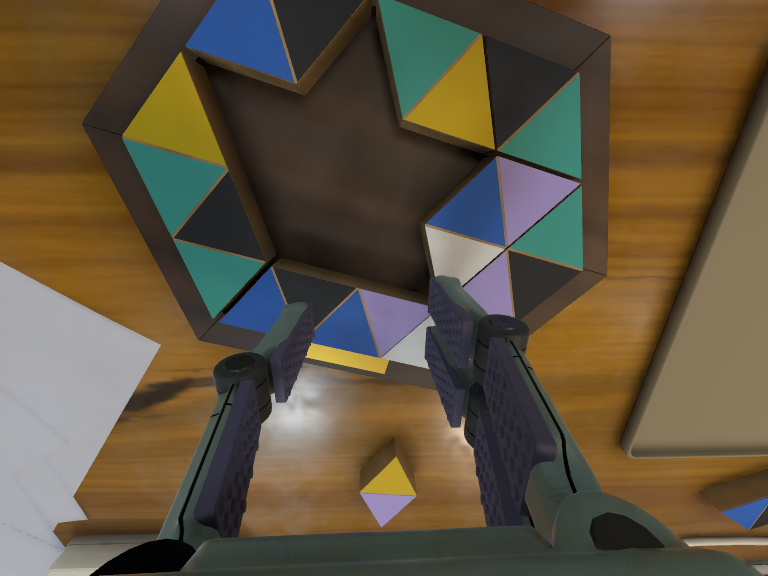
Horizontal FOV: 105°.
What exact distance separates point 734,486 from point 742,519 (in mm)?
28

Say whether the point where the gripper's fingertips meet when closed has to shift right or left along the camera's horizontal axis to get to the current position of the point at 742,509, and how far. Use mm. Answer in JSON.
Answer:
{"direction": "right", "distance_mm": 339}

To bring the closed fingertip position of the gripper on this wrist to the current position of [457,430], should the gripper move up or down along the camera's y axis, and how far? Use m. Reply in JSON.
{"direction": "down", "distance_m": 0.101}

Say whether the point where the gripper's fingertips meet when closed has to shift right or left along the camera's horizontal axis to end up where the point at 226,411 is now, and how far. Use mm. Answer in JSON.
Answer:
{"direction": "left", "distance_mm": 34}

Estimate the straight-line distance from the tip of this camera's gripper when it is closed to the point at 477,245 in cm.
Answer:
8.2

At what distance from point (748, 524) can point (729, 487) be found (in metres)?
0.036

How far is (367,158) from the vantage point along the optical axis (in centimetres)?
16.6

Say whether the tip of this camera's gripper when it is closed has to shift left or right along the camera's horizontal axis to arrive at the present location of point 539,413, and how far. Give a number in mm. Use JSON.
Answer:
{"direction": "right", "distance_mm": 35}

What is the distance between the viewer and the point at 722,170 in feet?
0.618

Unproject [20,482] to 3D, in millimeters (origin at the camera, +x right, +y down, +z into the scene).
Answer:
(-307, 164, 250)

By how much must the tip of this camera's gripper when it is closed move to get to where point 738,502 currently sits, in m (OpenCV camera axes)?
(0.336, 0.179, 0.146)

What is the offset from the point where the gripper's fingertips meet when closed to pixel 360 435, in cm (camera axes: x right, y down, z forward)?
(-1.4, 10.4, 12.1)

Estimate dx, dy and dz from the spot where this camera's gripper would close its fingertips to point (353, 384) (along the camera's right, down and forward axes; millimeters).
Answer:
(-18, 55, 103)

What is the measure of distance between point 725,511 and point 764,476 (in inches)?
2.15

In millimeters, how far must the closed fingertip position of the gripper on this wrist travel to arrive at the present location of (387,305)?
48

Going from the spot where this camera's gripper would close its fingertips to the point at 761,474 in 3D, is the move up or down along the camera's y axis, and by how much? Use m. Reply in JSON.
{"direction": "down", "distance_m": 0.158}

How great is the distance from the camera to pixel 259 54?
131mm

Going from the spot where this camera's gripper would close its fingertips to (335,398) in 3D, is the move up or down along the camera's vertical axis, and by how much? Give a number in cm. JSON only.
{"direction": "down", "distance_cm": 6.7}

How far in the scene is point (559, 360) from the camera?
0.232 m

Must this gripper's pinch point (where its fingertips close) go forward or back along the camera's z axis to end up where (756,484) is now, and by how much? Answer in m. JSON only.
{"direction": "forward", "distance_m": 0.151}
